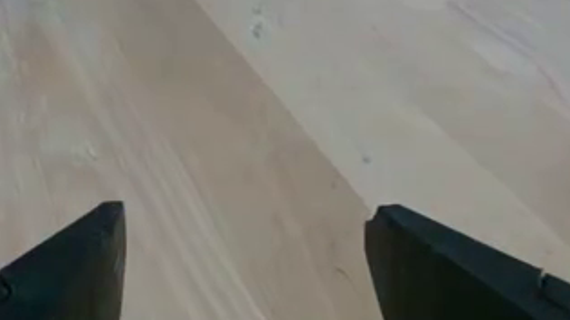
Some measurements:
Input: From where this photo was taken, how far away is the spot at (x=476, y=169)?
(1) 45 millimeters (2) 211 millimeters (3) 126 millimeters (4) 75 millimeters
Output: (2)
Input: From where this photo was taken, how far away is the spot at (x=76, y=82)?
(1) 234 millimeters (2) 352 millimeters
Output: (1)
Input: From where this photo was taken, how far away is the spot at (x=114, y=40)?
(1) 426 millimeters (2) 260 millimeters
Output: (2)
Input: From where this photo was taken, how far away is the spot at (x=516, y=225)?
(1) 109 millimeters (2) 618 millimeters (3) 346 millimeters (4) 194 millimeters
Output: (4)
Input: From where this photo was taken, how far away is the spot at (x=221, y=293)?
(1) 165 millimeters (2) 86 millimeters
Output: (1)
Input: From where this photo was taken, how far away is the spot at (x=402, y=248)?
(1) 149 millimeters (2) 226 millimeters (3) 98 millimeters (4) 345 millimeters
Output: (3)
Input: Where along the depth axis is the spot at (x=292, y=297), counting from the camera?
(1) 266 millimeters (2) 66 millimeters (3) 167 millimeters (4) 105 millimeters
Output: (3)
